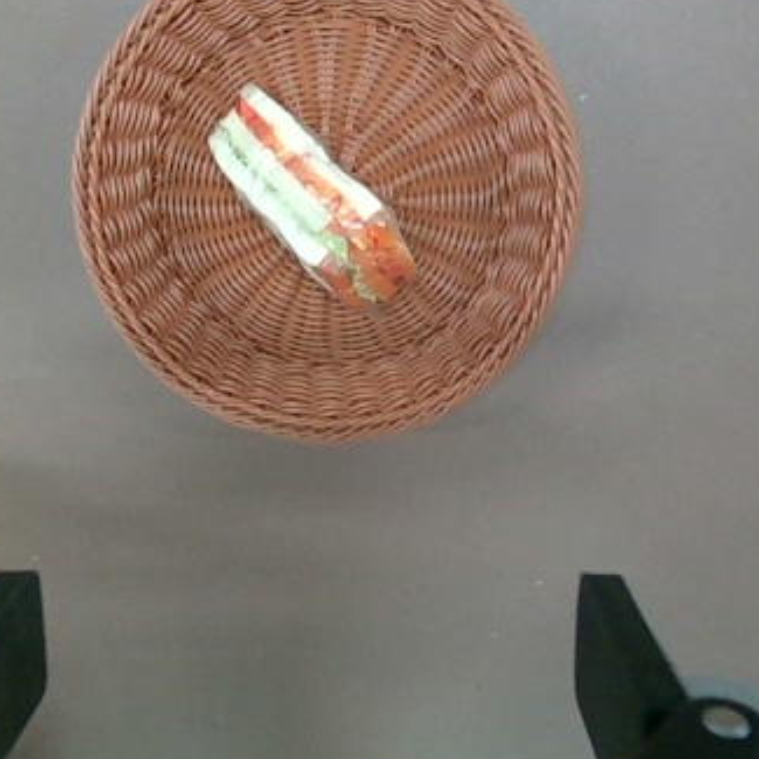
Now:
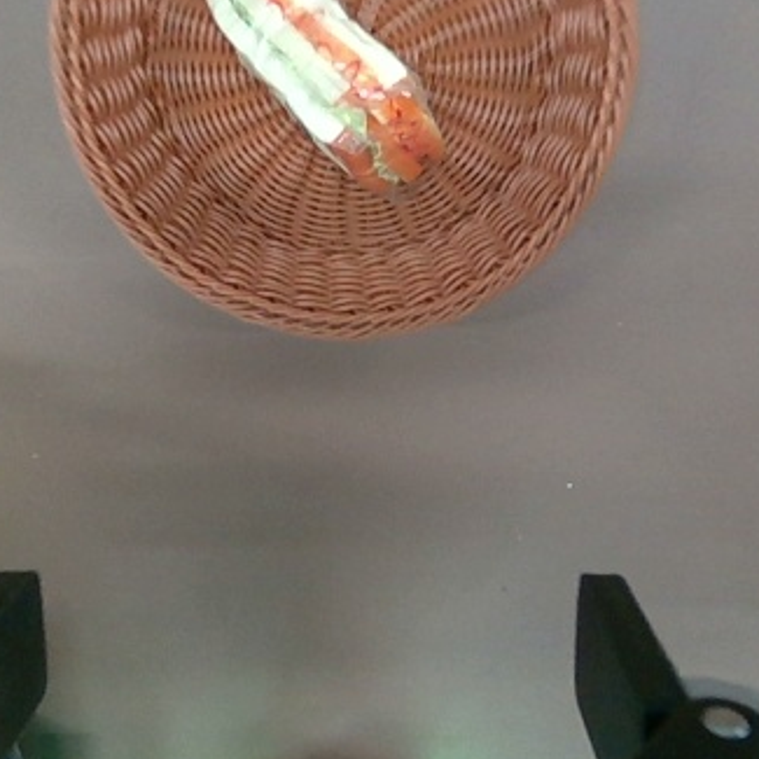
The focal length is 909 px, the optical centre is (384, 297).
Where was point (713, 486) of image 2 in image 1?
[673, 583]
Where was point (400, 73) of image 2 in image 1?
[376, 206]
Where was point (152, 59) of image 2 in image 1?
[159, 194]
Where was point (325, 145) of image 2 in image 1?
[311, 268]
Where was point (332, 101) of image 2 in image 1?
[318, 230]
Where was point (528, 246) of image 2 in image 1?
[492, 356]
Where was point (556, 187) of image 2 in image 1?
[515, 305]
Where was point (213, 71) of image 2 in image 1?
[213, 204]
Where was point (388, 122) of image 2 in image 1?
[366, 248]
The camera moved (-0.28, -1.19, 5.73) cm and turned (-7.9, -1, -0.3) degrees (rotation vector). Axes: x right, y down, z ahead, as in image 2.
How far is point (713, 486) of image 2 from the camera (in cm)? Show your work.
In image 1: (673, 583)
Lens distortion: small
Without the rotation = (673, 583) rotated by (7.9, 1, 0.3) degrees = (680, 453)
Shift in x = 680 - 713 = -33 px
Pixels from centre = 680 - 384 = 296 px
Depth = (focal length * move right - pixels from centre * move ahead) / shift = (909 * (-0.28) - 296 * 5.73) / (-33) = (-254.52 - 1696.08) / (-33) = -1950.6 / (-33) = 59.1 cm
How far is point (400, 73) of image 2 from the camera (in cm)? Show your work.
In image 1: (376, 206)
Lens distortion: small
Without the rotation = (376, 206) rotated by (7.9, 1, 0.3) degrees = (393, 77)
Shift in x = 393 - 400 = -7 px, too small to triangulate
Depth: about 38.8 cm
